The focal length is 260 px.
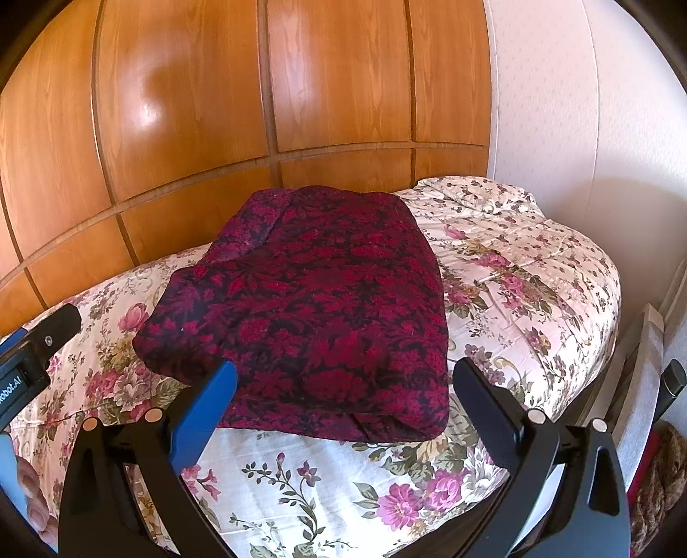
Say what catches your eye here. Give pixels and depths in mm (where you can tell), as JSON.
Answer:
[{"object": "bedspread", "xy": [515, 274], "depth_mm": 375}, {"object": "pale wall", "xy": [592, 107]}, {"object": "dark red folded cloth", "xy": [317, 309], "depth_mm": 159}]

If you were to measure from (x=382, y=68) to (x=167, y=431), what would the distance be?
78.6cm

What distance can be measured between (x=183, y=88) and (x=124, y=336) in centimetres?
49.9

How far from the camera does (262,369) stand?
13.5cm

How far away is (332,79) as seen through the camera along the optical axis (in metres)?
0.489

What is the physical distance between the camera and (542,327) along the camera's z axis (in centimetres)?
27.5

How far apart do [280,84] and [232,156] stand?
0.201m

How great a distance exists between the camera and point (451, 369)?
24.0 cm

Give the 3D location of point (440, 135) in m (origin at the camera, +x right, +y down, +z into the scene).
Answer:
(0.315, -0.493, 0.713)

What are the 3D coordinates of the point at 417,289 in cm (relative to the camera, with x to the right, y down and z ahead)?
(5.4, 0.2, 18.9)

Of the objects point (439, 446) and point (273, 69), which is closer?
point (439, 446)

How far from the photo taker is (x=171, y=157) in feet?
1.423

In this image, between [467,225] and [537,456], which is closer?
[537,456]

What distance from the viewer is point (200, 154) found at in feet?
1.530

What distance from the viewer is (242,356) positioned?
137mm

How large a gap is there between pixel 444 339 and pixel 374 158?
633 mm

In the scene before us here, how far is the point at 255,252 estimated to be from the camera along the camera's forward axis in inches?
8.47

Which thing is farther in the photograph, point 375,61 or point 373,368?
point 375,61
